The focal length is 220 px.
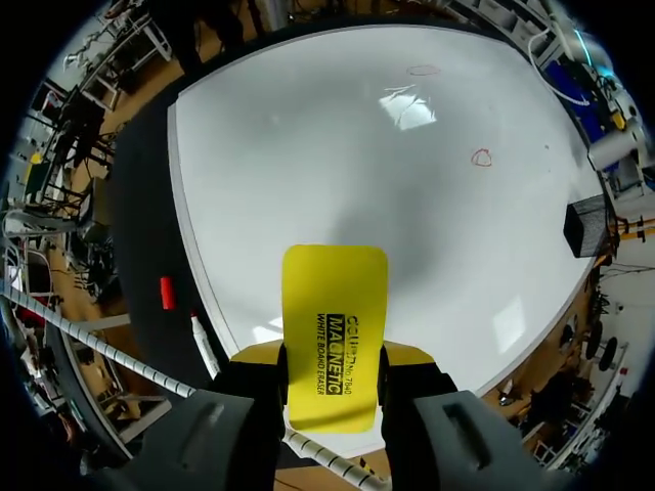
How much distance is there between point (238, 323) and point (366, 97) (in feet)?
0.942

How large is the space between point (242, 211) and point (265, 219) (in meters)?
0.028

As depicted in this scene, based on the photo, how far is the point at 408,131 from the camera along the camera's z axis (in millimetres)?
202

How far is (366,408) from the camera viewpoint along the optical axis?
0.086m

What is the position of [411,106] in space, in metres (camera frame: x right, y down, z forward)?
(0.095, -0.172, 0.205)

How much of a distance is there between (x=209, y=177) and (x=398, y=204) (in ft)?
0.672

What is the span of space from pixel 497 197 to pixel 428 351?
191 mm

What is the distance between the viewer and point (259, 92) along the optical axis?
212mm

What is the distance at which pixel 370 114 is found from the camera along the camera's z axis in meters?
0.205

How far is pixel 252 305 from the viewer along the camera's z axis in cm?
19.3

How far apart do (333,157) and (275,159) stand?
59 mm

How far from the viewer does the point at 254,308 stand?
19.2 centimetres

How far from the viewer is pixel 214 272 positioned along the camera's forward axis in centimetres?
19.6

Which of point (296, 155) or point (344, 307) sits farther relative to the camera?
point (296, 155)

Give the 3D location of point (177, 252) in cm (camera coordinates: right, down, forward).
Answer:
(-17.9, 0.2, 20.2)

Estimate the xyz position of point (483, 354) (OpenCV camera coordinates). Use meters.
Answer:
(0.173, 0.120, 0.182)

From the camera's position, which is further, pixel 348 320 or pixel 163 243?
pixel 163 243

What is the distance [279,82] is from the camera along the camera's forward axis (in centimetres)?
21.3

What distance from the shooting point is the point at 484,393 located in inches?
7.00

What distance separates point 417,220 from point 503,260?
0.392 ft
